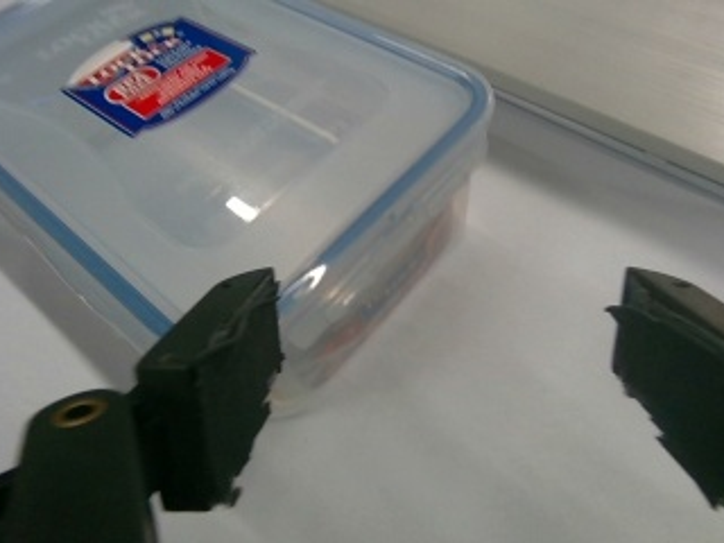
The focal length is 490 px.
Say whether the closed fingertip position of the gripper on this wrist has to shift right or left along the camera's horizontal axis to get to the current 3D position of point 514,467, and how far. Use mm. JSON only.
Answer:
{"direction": "right", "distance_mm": 30}

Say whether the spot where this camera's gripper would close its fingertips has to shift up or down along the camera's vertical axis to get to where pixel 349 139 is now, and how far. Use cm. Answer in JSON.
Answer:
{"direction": "up", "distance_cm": 4.7}

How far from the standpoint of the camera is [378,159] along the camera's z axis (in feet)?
0.478

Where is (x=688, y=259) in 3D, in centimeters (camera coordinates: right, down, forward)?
(12.9, -0.5, 18.2)

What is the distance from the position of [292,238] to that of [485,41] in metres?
0.180

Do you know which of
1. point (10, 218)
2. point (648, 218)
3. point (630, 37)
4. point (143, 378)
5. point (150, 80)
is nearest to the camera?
point (143, 378)

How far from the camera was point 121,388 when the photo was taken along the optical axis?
18.8 cm

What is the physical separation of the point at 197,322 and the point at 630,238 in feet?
0.579

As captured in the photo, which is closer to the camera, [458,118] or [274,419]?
[458,118]

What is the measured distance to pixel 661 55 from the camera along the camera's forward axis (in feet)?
0.751

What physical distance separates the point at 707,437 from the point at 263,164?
0.125 m

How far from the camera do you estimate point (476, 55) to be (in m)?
0.244

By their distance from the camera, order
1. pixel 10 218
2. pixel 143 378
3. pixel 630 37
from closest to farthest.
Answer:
pixel 143 378 → pixel 10 218 → pixel 630 37

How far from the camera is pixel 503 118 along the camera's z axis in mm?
237

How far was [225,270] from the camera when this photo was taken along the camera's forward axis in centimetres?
13.3

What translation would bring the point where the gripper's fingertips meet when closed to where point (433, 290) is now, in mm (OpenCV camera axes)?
(9, 1, 80)

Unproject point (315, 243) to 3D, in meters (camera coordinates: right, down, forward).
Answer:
(-0.012, -0.008, 0.134)

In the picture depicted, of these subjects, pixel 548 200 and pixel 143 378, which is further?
pixel 548 200

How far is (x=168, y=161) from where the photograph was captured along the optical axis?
0.149 metres

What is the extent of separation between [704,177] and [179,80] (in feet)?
0.681

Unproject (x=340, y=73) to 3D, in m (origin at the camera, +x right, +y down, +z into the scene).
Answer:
(-0.007, -0.065, 0.163)

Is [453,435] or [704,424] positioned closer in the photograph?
[704,424]

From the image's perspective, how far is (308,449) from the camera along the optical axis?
16.6 cm

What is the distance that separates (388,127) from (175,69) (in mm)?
77

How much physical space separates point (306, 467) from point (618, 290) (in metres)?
0.130

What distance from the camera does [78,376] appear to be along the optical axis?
19.3 centimetres

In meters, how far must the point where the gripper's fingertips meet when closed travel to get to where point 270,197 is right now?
0.060
